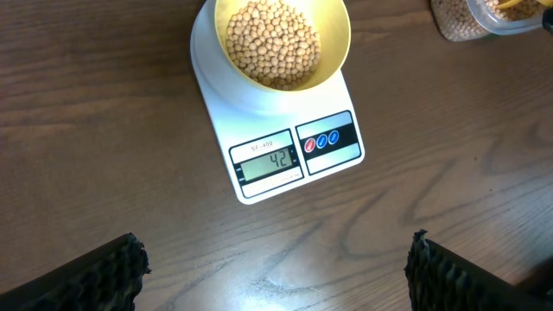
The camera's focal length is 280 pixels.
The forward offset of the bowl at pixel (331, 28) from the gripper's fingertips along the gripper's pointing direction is 224 mm.
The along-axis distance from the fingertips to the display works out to 186 mm.
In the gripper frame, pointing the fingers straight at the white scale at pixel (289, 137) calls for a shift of 11 mm right and 40 mm down.
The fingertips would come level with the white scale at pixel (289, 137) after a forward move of 201 mm.
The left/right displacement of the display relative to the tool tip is 9 mm left.
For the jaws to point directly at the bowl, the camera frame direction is up.
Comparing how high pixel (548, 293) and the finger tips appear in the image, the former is lower.
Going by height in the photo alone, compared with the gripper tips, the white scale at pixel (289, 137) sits higher.
